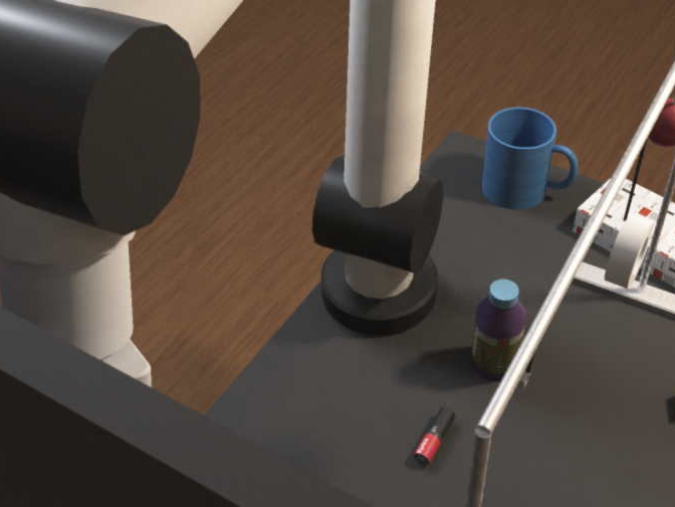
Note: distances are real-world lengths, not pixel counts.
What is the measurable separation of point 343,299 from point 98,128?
0.670m

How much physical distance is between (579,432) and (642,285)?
0.705ft

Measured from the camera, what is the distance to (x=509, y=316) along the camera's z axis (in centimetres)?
96.7

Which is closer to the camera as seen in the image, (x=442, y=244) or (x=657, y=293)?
(x=657, y=293)

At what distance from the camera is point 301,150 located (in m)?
2.692

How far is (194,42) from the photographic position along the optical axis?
1.694ft

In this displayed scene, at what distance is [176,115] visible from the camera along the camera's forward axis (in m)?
0.489

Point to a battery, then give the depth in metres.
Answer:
(434, 436), 0.964 metres

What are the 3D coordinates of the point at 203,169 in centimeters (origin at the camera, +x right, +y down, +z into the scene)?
(-37.9, -23.7, 264.6)

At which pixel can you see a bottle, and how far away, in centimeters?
(497, 330), 97.2 centimeters

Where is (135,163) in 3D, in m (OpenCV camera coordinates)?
(-0.100, -0.045, 0.465)

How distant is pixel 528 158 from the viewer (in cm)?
116.5

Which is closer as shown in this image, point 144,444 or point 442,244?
point 144,444

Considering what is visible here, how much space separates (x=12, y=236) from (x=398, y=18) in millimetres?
486

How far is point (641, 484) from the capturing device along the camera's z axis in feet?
3.066

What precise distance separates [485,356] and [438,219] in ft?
0.547

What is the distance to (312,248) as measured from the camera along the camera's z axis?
2407 mm

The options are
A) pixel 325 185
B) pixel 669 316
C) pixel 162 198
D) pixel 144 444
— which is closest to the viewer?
pixel 144 444

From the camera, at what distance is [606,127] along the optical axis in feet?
8.934
